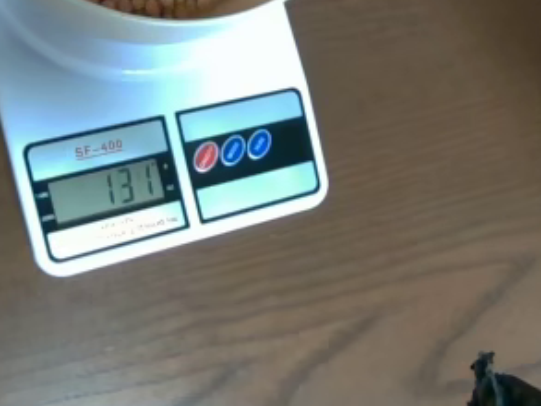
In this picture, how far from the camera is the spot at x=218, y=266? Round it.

Roughly 31 cm from the viewpoint.

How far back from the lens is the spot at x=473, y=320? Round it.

Roughly 36 cm from the viewpoint.

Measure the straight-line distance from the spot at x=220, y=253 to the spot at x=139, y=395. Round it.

8 cm or so.

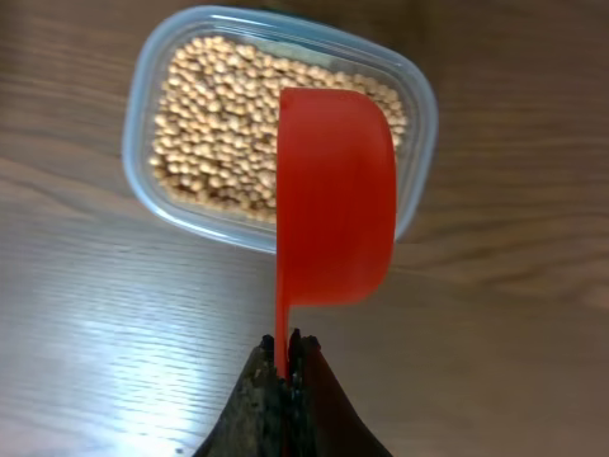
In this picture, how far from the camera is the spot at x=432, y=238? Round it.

Roughly 31 cm from the viewpoint.

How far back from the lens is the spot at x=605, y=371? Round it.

Roughly 35 cm from the viewpoint.

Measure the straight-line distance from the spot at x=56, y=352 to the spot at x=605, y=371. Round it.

43 cm or so.

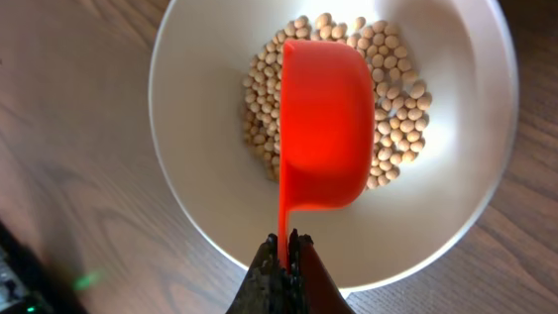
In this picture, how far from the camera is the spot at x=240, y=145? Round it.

Roughly 21 cm from the viewpoint.

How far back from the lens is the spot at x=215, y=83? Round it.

Roughly 20 cm from the viewpoint.

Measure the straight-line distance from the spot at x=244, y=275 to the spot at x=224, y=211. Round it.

14 cm or so.

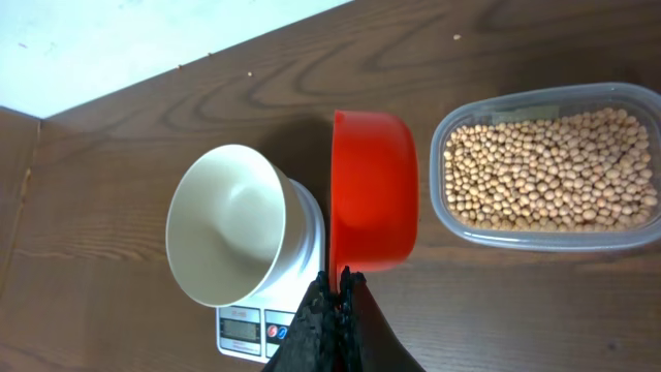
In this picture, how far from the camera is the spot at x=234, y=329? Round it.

Roughly 41 cm from the viewpoint.

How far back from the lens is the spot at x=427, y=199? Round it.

Roughly 35 cm from the viewpoint.

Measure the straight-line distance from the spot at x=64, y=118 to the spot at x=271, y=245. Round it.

75 cm or so.

